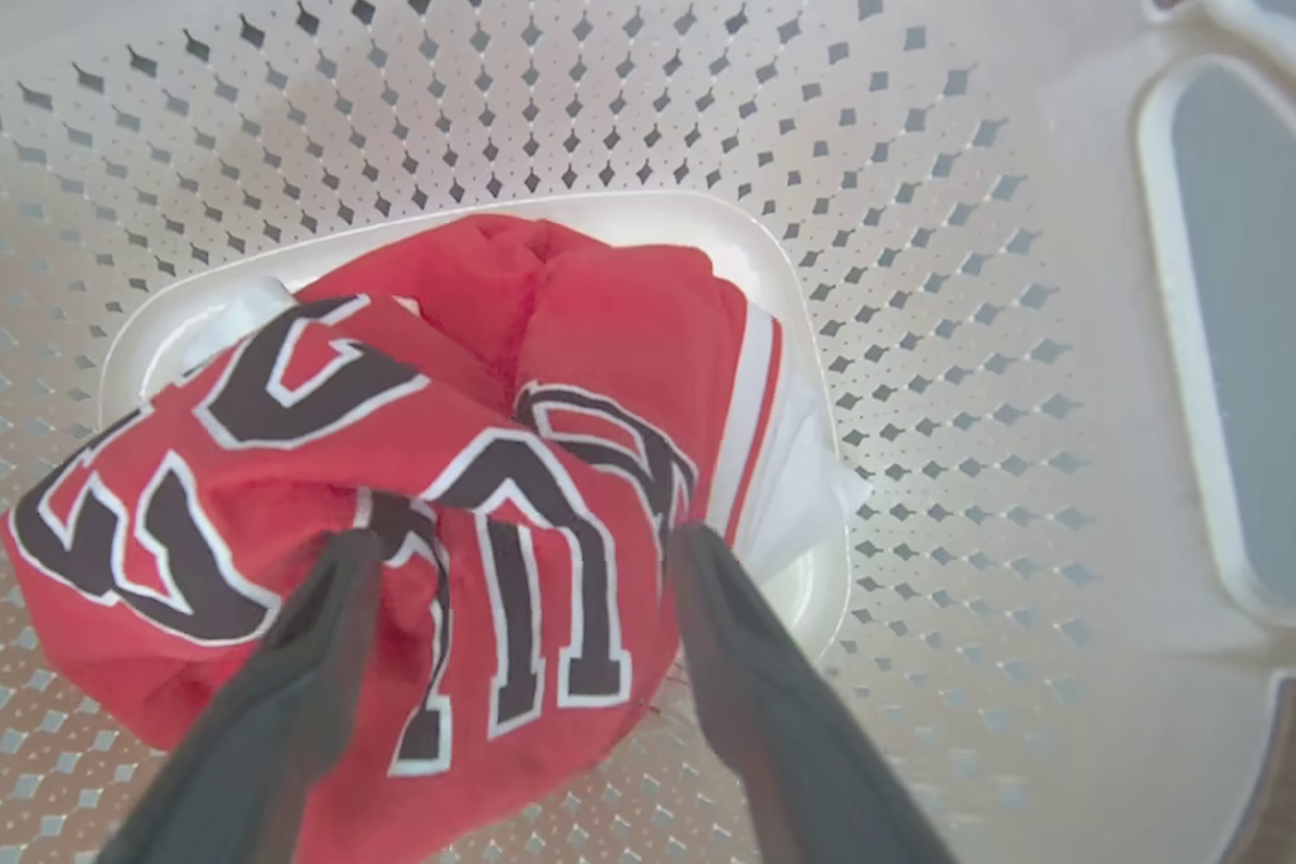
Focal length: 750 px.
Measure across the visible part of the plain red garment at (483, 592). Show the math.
Physical size: about 10.0 cm
Opposite edges: (286, 314), (601, 758)
Size in pixels = sqrt((601 - 286)^2 + (758 - 314)^2) = 544 px
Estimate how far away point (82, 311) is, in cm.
22.7
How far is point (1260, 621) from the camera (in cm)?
12.4
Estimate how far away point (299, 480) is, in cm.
12.2
